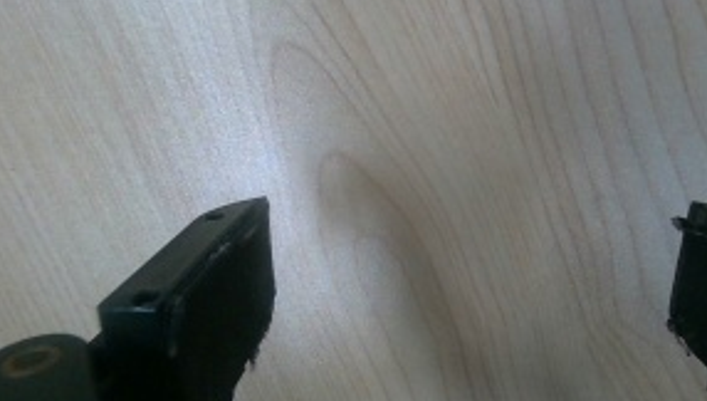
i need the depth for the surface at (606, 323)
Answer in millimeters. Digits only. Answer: 138
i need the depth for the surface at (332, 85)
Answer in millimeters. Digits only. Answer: 137
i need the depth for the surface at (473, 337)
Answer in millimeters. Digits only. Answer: 142
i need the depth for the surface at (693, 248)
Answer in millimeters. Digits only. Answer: 86
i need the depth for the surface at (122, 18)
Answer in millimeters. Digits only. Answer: 140
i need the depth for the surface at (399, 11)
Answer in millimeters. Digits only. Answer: 133
